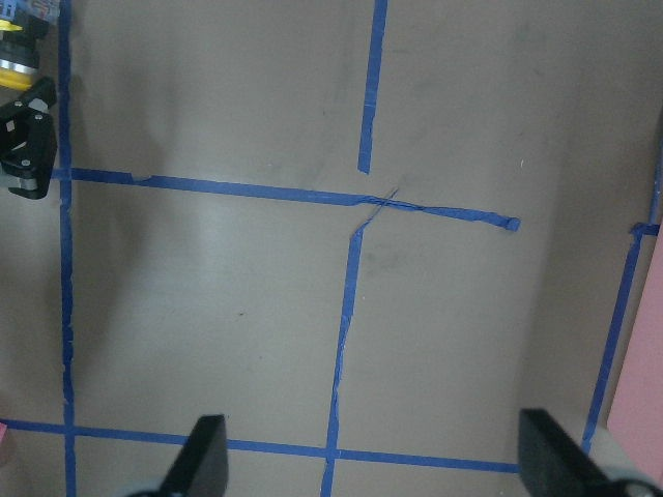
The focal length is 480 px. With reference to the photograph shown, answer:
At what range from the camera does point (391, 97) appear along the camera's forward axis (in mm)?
384

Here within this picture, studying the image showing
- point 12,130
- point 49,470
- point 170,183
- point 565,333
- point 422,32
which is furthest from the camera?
point 49,470

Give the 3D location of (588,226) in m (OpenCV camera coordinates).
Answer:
(0.214, -0.016, 0.407)

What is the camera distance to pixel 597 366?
0.43 metres

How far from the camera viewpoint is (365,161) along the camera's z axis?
1.296 ft

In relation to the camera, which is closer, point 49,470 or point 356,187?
point 356,187

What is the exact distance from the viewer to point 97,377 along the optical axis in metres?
0.44

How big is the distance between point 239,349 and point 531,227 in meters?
0.28

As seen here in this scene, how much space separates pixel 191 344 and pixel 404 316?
0.19 metres

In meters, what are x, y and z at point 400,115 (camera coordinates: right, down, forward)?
(0.051, -0.105, 0.387)

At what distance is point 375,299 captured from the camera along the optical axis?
42.1 cm

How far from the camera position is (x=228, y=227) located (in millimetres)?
407

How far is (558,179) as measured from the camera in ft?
1.31

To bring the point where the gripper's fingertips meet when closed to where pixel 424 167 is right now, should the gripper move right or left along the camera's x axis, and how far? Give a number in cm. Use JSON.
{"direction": "right", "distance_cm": 6.1}

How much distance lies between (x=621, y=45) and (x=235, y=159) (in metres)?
0.32

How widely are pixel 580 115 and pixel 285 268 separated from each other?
0.27 m

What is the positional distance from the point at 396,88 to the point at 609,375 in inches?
12.65

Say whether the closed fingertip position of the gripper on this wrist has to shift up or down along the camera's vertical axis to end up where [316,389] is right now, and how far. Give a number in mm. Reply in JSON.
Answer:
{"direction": "down", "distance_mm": 73}

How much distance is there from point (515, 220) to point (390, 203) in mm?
107

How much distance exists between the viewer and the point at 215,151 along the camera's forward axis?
0.39 meters

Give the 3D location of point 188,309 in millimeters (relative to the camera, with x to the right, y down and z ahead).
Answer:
(-132, 57, 423)

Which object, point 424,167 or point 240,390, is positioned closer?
point 424,167

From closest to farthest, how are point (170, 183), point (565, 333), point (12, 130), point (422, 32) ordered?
point (12, 130) < point (422, 32) < point (170, 183) < point (565, 333)

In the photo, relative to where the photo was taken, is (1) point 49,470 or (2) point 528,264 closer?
(2) point 528,264

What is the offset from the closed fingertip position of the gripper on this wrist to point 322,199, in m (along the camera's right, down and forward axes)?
(-0.024, -0.099, 0.243)

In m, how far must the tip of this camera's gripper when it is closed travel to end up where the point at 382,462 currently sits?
0.33

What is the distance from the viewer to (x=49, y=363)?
43.5 centimetres
